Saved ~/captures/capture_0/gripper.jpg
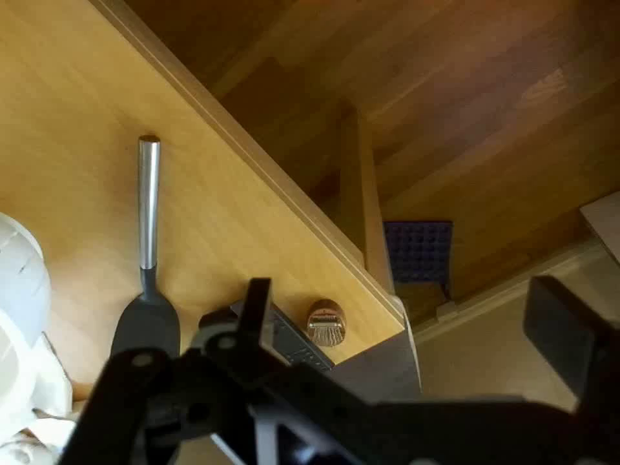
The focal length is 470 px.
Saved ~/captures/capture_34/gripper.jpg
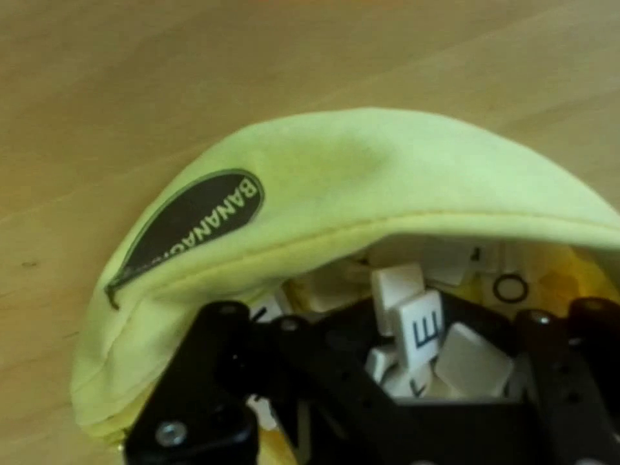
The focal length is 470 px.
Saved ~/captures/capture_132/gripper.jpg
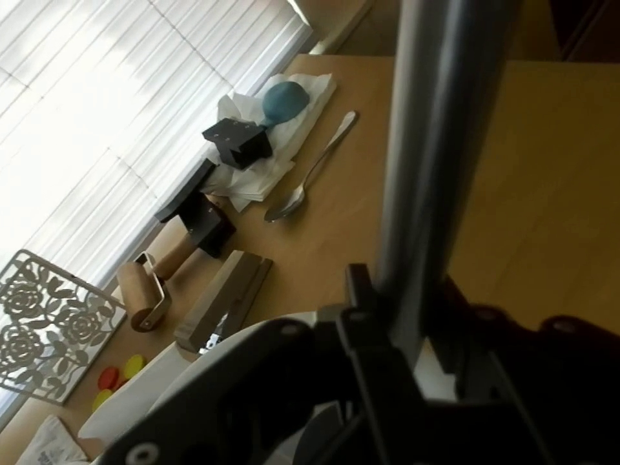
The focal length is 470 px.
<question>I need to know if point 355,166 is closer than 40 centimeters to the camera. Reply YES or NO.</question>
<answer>NO</answer>
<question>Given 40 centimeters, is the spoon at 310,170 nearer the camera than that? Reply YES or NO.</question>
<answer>NO</answer>
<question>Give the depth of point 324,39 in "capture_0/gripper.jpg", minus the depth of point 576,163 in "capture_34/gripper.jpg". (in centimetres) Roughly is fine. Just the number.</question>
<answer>102</answer>
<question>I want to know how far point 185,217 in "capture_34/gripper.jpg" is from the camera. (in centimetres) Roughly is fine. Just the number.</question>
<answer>14</answer>
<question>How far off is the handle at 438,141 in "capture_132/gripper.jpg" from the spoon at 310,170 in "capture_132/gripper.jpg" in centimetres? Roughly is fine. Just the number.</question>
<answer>54</answer>
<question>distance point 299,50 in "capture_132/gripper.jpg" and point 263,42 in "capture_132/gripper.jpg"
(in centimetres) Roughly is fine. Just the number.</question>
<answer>7</answer>
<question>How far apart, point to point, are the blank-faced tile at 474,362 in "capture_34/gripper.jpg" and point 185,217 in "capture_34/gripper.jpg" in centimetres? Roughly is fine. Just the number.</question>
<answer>9</answer>
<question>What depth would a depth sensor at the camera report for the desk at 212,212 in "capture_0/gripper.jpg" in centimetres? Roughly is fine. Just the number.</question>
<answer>55</answer>
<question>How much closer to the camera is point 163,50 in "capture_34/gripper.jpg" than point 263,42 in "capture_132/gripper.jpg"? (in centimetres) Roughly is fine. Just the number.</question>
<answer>67</answer>
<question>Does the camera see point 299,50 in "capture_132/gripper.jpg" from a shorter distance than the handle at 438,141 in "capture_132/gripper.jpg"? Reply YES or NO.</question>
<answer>NO</answer>
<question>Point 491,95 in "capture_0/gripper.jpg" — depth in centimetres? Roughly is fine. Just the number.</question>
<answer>124</answer>
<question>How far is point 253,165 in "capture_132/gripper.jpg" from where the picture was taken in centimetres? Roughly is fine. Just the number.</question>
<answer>67</answer>
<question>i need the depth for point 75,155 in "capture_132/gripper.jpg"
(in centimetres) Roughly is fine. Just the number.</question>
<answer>70</answer>
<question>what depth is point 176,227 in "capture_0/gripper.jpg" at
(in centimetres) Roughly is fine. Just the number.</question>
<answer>57</answer>
